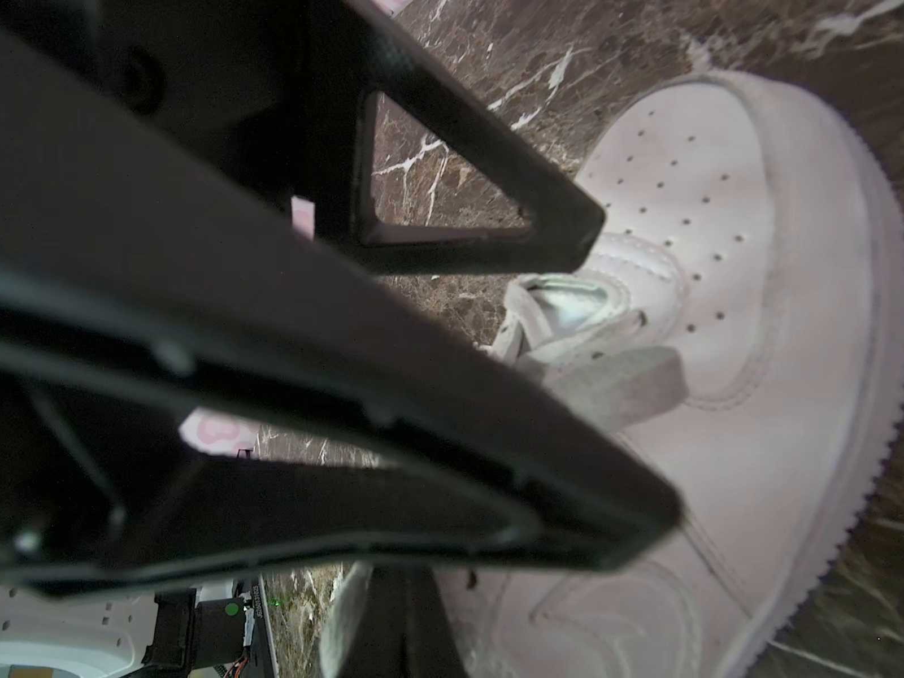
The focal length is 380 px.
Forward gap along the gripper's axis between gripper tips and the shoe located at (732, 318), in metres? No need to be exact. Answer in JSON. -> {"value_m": 0.03}
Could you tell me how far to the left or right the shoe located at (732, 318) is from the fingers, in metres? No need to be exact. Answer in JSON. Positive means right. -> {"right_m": 0.09}
